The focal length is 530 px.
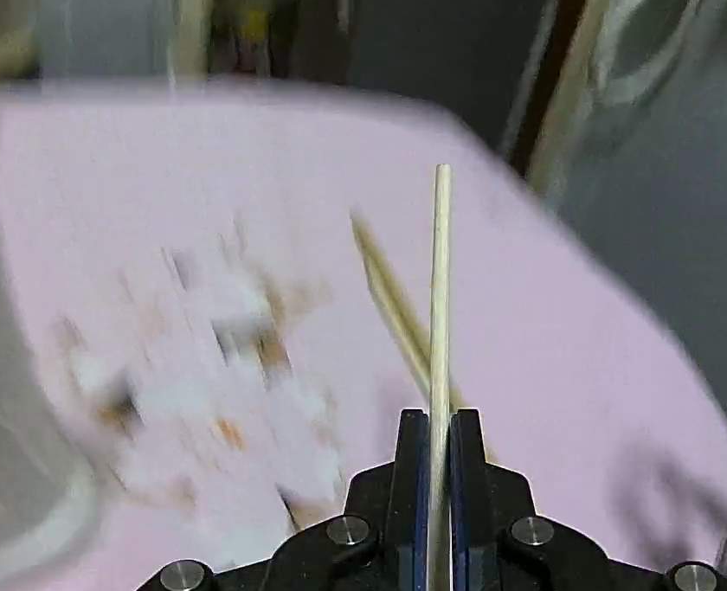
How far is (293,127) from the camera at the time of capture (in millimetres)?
416

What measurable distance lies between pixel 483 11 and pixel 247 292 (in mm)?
1140

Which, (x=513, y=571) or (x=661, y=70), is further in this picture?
(x=661, y=70)

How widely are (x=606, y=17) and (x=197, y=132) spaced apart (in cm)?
79.5

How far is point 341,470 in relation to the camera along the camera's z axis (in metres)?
0.195

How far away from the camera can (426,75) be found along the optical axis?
118.9cm

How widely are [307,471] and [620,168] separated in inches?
39.65

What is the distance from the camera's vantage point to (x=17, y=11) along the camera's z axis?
0.550 meters

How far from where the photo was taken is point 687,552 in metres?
0.174

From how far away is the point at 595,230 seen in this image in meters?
1.069

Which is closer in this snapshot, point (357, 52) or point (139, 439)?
point (139, 439)

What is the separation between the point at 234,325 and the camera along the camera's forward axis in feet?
0.797

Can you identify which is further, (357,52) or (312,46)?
(312,46)

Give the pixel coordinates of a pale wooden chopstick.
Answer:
[440,279]

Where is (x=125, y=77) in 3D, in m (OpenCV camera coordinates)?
(-0.360, -0.316, 0.684)

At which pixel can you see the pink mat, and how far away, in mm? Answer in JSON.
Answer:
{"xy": [222, 157], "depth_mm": 360}

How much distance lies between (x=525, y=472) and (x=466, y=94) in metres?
1.219

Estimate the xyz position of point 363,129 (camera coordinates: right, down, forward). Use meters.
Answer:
(-0.002, -0.143, 0.443)

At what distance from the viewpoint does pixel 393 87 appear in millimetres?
1186
